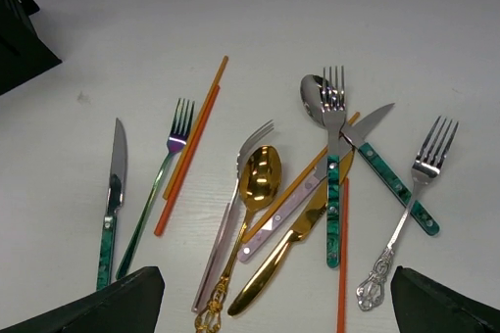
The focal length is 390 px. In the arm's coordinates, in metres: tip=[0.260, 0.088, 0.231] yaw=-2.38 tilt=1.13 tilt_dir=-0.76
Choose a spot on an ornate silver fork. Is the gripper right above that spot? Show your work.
Ornate silver fork: pixel (404, 214)
Where the gripper would land: (305, 308)
Gap right in the picture ≈ 0.098 m
Gap up in the picture ≈ 0.087 m
Picture right, in the arm's axes = (cos(yaw), sin(yaw)) = (cos(-2.38), sin(-2.38)) = (-0.724, -0.690)
Picture up, in the arm's axes = (-sin(yaw), cos(yaw)) = (0.690, -0.724)
Move = gap right * picture right + gap up * picture up = 0.098 * (-0.724, -0.690) + 0.087 * (0.690, -0.724) = (-0.011, -0.131) m
Target = tip + move = (0.260, 0.088) + (-0.011, -0.131) = (0.249, -0.043) m
Distance to move = sqrt((-0.011)^2 + (-0.131)^2) = 0.131 m
Lined up (within 0.02 m)? 0.131 >= 0.02, so no
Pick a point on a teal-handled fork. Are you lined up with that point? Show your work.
Teal-handled fork: pixel (332, 174)
Where the gripper would land: (305, 308)
Gap right in the picture ≈ 0.031 m
Gap up in the picture ≈ 0.131 m
Picture right, in the arm's axes = (cos(yaw), sin(yaw)) = (cos(-2.38), sin(-2.38)) = (-0.724, -0.690)
Picture up, in the arm's axes = (-sin(yaw), cos(yaw)) = (0.690, -0.724)
Move = gap right * picture right + gap up * picture up = 0.031 * (-0.724, -0.690) + 0.131 * (0.690, -0.724) = (0.068, -0.116) m
Target = tip + move = (0.260, 0.088) + (0.068, -0.116) = (0.328, -0.028) m
Distance to move = sqrt(0.068^2 + (-0.116)^2) = 0.134 m
Lined up (within 0.02 m)? 0.134 >= 0.02, so no
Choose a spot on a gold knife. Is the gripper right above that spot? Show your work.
Gold knife: pixel (277, 252)
Where the gripper would land: (305, 308)
Gap right in the picture ≈ -0.026 m
Gap up in the picture ≈ 0.055 m
Picture right, in the arm's axes = (cos(yaw), sin(yaw)) = (cos(-2.38), sin(-2.38)) = (-0.724, -0.690)
Picture up, in the arm's axes = (-sin(yaw), cos(yaw)) = (0.690, -0.724)
Move = gap right * picture right + gap up * picture up = -0.026 * (-0.724, -0.690) + 0.055 * (0.690, -0.724) = (0.057, -0.022) m
Target = tip + move = (0.260, 0.088) + (0.057, -0.022) = (0.317, 0.066) m
Distance to move = sqrt(0.057^2 + (-0.022)^2) = 0.061 m
Lined up (within 0.02 m)? 0.061 >= 0.02, so no
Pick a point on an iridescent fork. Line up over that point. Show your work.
Iridescent fork: pixel (149, 200)
Where the gripper would land: (305, 308)
Gap right in the picture ≈ -0.164 m
Gap up in the picture ≈ 0.116 m
Picture right, in the arm's axes = (cos(yaw), sin(yaw)) = (cos(-2.38), sin(-2.38)) = (-0.724, -0.690)
Picture up, in the arm's axes = (-sin(yaw), cos(yaw)) = (0.690, -0.724)
Move = gap right * picture right + gap up * picture up = -0.164 * (-0.724, -0.690) + 0.116 * (0.690, -0.724) = (0.199, 0.029) m
Target = tip + move = (0.260, 0.088) + (0.199, 0.029) = (0.459, 0.117) m
Distance to move = sqrt(0.199^2 + 0.029^2) = 0.201 m
Lined up already (within 0.02 m)? 0.201 >= 0.02, so no
